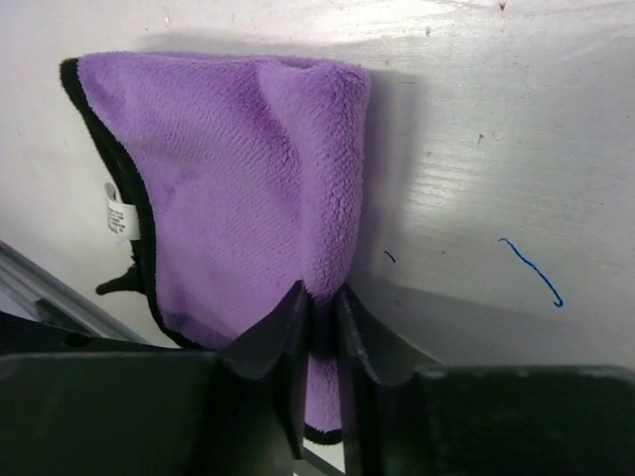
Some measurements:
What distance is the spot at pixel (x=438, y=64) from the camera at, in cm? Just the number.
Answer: 10
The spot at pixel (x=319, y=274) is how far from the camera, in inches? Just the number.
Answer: 5
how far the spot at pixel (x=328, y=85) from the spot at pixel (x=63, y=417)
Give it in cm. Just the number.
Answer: 10
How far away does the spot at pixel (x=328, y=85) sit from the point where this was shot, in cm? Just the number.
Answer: 10
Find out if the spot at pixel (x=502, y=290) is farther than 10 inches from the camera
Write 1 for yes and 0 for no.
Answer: 0
